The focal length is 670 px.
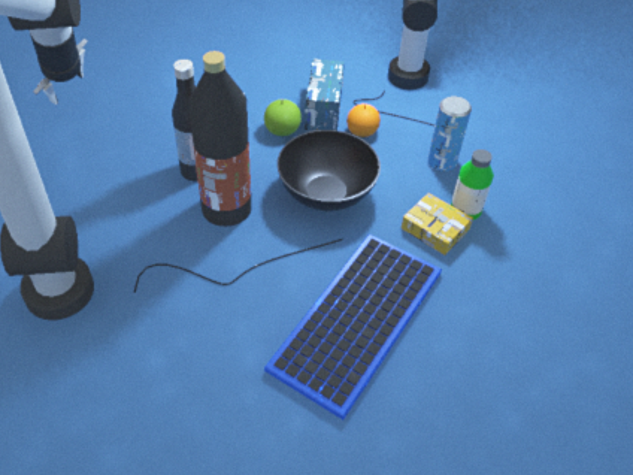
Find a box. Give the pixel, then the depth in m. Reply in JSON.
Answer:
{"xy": [324, 94], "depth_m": 1.261}

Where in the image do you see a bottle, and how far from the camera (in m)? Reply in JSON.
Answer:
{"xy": [221, 144], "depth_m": 0.998}

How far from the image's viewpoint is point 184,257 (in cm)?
109.3

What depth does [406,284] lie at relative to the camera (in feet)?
3.470

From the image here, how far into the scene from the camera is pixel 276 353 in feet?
3.187

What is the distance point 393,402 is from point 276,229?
0.353 m

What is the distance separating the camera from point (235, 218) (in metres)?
1.131

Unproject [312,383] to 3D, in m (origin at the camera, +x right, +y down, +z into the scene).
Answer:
(-0.006, 0.201, 0.941)

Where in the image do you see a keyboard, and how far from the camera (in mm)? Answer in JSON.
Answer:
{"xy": [353, 324], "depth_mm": 1005}

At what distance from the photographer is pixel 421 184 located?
4.013ft

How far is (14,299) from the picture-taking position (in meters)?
1.024

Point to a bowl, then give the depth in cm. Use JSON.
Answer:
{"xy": [329, 169], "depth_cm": 122.9}

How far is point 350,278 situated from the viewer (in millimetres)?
1060

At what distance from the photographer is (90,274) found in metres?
1.024

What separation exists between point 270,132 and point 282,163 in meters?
0.123

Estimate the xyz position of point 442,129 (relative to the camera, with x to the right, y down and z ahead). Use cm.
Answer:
(21.3, -18.5, 117.4)
